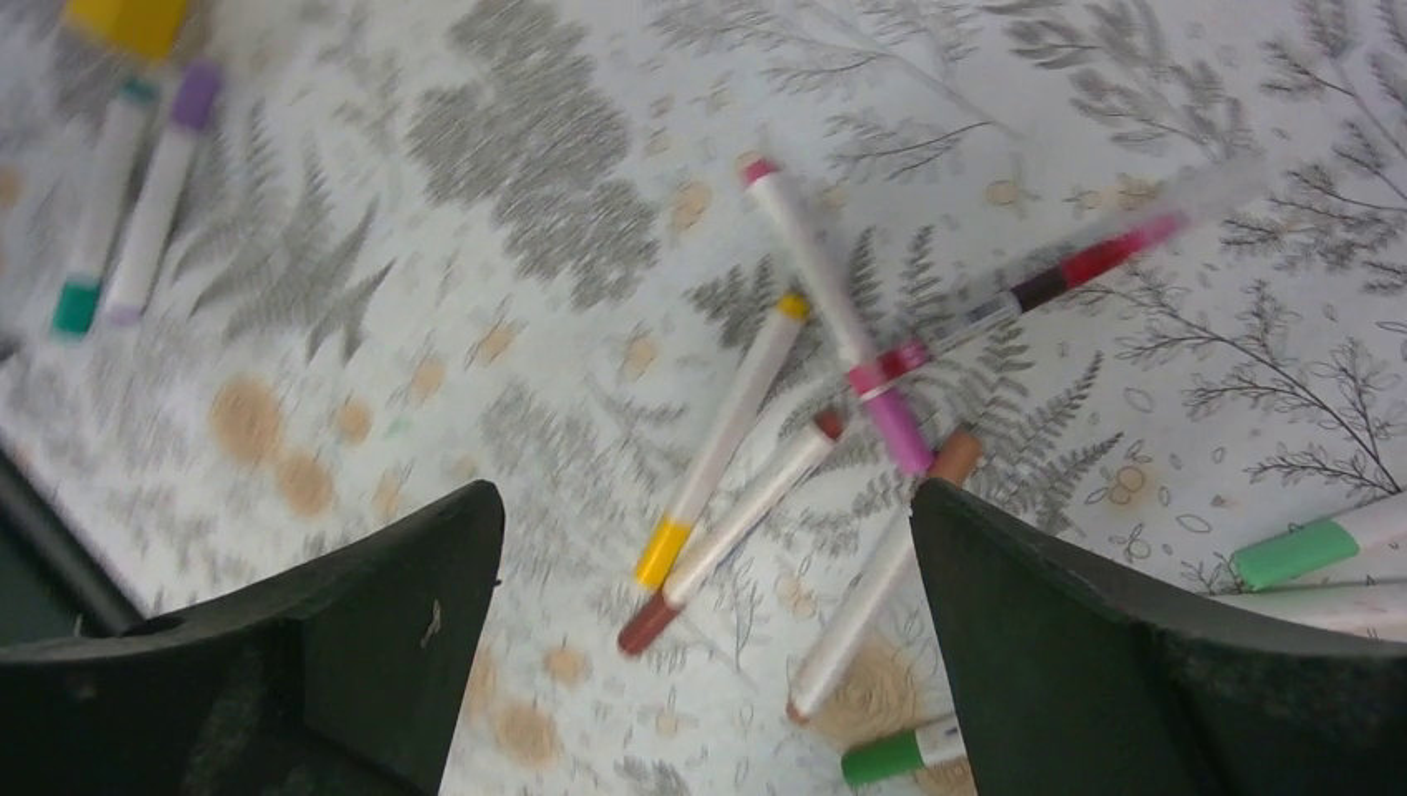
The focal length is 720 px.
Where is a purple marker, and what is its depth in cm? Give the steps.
Position in the image: (138, 264)
Opposite edges: (116, 323), (210, 64)
Span in pixels = √((210 - 116)² + (323 - 64)²) = 276 px
Physical span ≈ 12.8 cm
Distance = focal length × physical span / span in pixels = 720 × 12.8 / 276 = 33.4 cm
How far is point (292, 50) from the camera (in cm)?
30.2
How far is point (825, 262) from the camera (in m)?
0.252
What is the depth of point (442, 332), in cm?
29.7
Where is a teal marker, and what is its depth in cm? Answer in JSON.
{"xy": [1331, 539], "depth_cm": 22.1}
